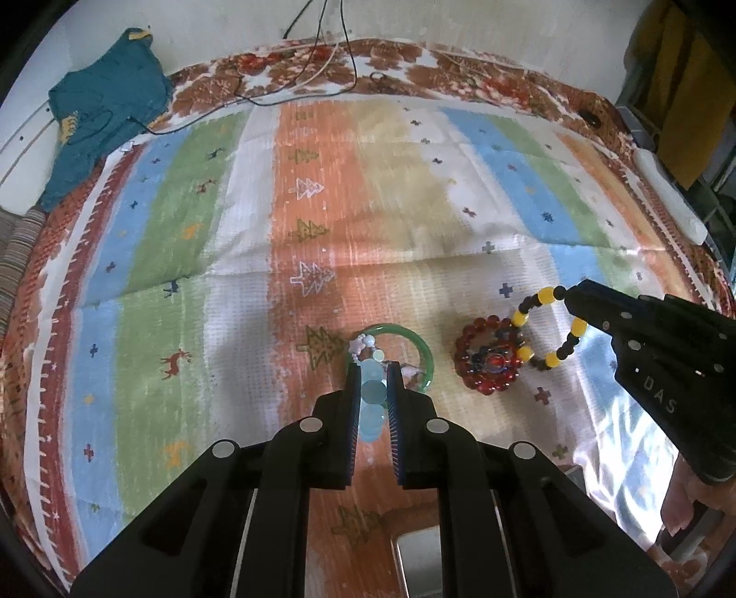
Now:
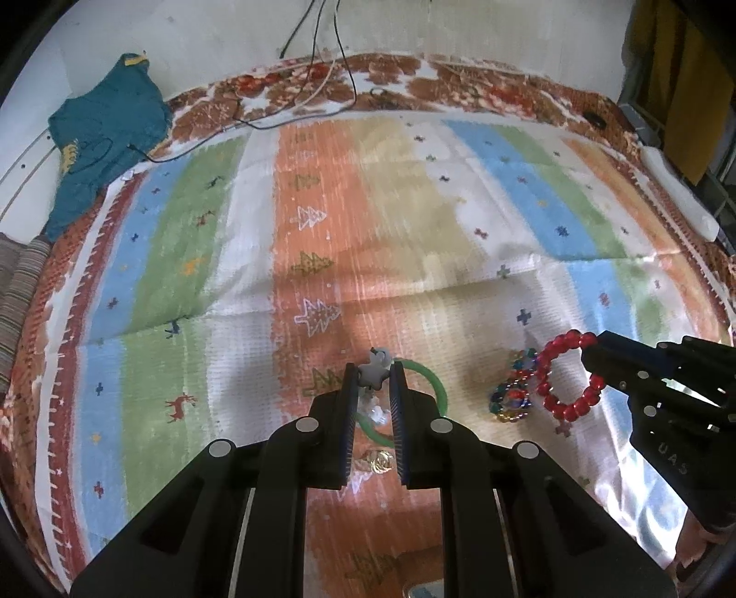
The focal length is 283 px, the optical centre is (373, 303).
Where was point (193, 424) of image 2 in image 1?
[188, 380]
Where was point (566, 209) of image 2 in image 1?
[553, 197]
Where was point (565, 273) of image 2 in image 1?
[547, 254]
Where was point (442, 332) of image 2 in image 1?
[428, 298]
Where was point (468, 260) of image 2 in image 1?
[455, 234]
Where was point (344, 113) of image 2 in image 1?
[344, 95]
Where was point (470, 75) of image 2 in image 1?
[469, 66]
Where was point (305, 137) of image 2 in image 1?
[305, 115]
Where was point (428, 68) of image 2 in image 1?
[429, 56]
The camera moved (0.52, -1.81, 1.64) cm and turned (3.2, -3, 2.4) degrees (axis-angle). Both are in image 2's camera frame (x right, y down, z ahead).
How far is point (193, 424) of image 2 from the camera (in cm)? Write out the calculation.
Same point in image 1: (188, 380)
Lens distortion: too large to triangulate
Depth by eye ≈ 18.2 cm
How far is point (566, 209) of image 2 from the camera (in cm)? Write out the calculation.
Same point in image 1: (553, 197)
Lens distortion: too large to triangulate
Depth by eye ≈ 34.2 cm
